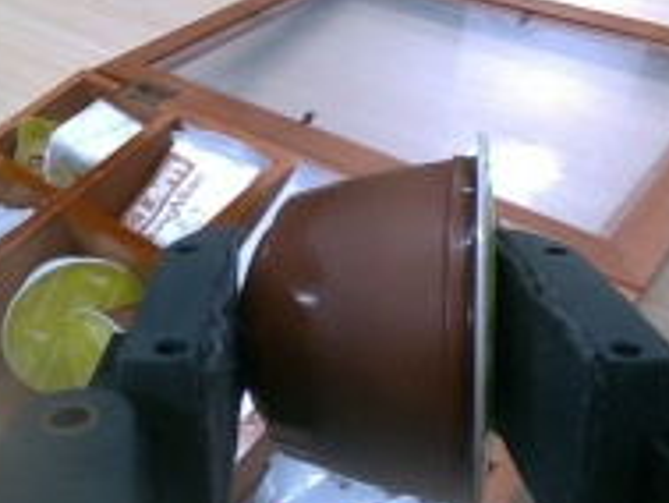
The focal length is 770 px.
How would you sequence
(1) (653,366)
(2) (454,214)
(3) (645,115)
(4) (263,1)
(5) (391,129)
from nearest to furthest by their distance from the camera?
(1) (653,366) → (2) (454,214) → (3) (645,115) → (5) (391,129) → (4) (263,1)

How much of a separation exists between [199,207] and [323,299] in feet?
0.701

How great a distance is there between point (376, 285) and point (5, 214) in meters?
0.252

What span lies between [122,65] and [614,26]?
241mm

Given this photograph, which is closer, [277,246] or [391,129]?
[277,246]

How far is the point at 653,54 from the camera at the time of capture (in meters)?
0.368

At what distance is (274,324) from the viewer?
0.306ft

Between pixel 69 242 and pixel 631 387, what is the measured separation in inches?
10.16

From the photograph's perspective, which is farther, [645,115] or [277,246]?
[645,115]

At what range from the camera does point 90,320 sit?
9.77 inches

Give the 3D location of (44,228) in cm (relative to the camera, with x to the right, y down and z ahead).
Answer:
(-11.0, -0.9, 28.5)

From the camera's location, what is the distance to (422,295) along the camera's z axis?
8.7 centimetres

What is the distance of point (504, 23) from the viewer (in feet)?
1.335

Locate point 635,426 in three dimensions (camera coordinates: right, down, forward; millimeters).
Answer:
(28, 16, 73)

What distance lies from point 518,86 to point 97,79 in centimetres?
19.8

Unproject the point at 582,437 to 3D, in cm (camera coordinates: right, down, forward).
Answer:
(2.3, 1.8, 7.5)

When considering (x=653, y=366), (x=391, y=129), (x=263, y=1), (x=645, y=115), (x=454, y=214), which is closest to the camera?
(x=653, y=366)

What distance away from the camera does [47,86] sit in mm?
447

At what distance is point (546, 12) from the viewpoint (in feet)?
1.322

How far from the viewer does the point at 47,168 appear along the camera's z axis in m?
0.326

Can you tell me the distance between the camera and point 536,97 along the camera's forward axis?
1.193 ft

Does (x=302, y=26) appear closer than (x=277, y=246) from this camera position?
No

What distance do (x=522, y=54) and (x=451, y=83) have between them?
4.0 centimetres
